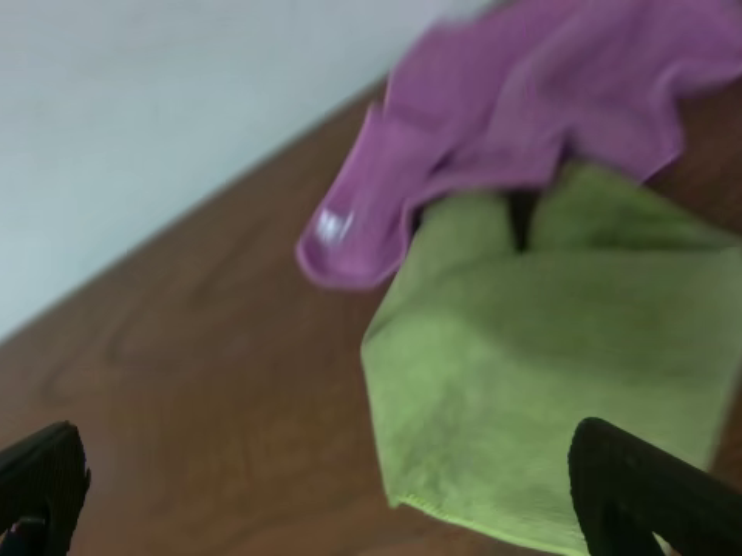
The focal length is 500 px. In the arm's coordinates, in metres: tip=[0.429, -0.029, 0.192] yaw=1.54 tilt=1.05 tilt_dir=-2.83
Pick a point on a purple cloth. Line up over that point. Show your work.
Purple cloth: at (543, 79)
Where the gripper would land: (512, 520)
Gap right in the picture ~ 0.062 m
Gap up in the picture ~ 0.221 m
Picture right, in the arm's axes = (cos(yaw), sin(yaw)) = (cos(1.54), sin(1.54)) = (0.031, 1.000)
Picture up, in the arm's axes = (-sin(yaw), cos(yaw)) = (-1.000, 0.031)
Move = gap right * picture right + gap up * picture up = 0.062 * (0.031, 1.000) + 0.221 * (-1.000, 0.031) = (-0.219, 0.069) m
Target = tip + move = (0.429, -0.029) + (-0.219, 0.069) = (0.210, 0.040) m
Distance to move = sqrt((-0.219)**2 + 0.069**2) = 0.230 m
Already lined up (within 0.02 m)? 0.230 >= 0.02, so no
